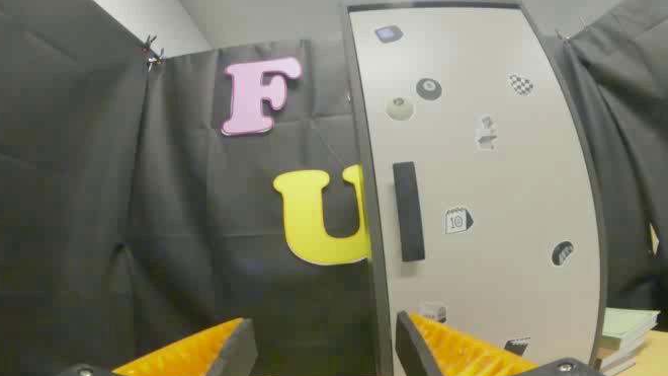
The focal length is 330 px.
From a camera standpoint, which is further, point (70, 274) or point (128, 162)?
point (128, 162)

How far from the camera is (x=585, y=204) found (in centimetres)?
46.2

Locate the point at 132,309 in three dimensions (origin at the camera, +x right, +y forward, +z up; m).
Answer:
(-0.666, 0.865, -0.485)

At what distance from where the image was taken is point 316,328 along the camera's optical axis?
0.923 m

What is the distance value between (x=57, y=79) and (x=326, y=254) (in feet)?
3.561

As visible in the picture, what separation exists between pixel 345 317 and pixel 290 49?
1.227 meters

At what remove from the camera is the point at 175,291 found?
937 mm

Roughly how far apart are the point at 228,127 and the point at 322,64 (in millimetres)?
497

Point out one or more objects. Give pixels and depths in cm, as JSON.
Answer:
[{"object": "cabinet", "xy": [480, 194], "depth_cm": 49.9}]

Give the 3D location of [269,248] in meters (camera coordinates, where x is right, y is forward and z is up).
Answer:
(-0.198, 0.979, -0.217)

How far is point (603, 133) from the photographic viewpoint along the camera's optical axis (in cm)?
105.8

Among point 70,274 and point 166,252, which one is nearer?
point 70,274

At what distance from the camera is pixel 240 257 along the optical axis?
0.970 meters

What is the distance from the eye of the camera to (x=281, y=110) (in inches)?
46.29

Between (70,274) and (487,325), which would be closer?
(487,325)

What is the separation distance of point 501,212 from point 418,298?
0.685 feet

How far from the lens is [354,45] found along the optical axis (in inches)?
23.49

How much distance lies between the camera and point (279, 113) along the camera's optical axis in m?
1.174
